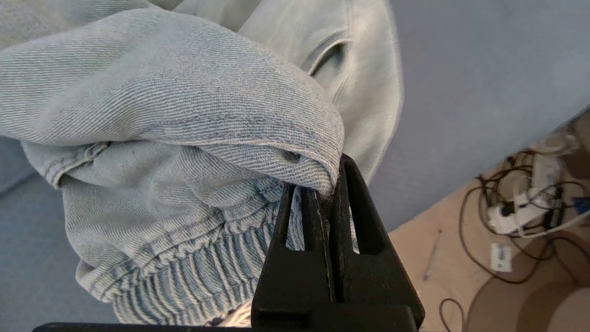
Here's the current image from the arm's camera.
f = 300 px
Order the spot at (560, 143) and the spot at (430, 52) by distance to the camera: which is closest? -> the spot at (430, 52)
Is the spot at (419, 157) nearer the camera than the spot at (18, 204) is? -> no
Camera-to-spot at (69, 311) range? -> 8.6in
